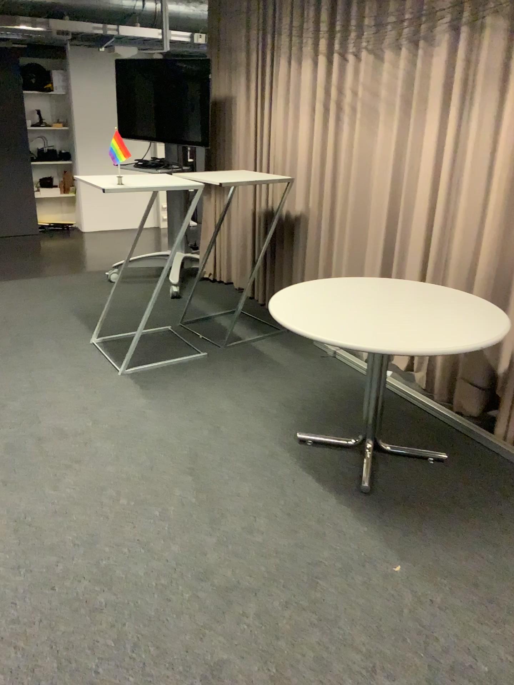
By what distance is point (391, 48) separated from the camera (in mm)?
3066

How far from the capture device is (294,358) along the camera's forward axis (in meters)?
3.69

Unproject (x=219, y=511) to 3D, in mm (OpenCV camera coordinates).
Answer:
(-145, 700, 2271)

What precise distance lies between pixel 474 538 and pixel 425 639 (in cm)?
55

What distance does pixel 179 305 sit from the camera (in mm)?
4492

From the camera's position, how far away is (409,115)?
3.05m

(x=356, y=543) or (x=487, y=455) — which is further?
(x=487, y=455)

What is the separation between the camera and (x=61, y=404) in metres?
3.07

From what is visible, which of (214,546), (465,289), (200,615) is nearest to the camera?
(200,615)

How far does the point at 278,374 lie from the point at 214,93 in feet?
9.06

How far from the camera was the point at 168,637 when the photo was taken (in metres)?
1.72

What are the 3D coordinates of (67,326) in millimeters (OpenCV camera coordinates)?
(-1375, -62, 4160)

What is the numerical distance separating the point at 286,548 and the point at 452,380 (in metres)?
1.50

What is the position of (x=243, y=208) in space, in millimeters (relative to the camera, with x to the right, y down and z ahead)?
(-105, -1079, 4887)

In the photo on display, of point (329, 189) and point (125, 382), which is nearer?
point (125, 382)

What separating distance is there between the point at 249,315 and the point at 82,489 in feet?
7.51

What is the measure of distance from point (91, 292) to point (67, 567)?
3264 mm

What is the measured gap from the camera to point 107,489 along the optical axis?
2.38 m

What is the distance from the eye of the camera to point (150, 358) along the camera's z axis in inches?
145

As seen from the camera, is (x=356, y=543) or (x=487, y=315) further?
(x=487, y=315)

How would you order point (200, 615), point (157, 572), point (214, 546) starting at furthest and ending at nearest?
point (214, 546), point (157, 572), point (200, 615)

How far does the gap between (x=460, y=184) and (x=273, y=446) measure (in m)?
1.59

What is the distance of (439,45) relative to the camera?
9.21 ft
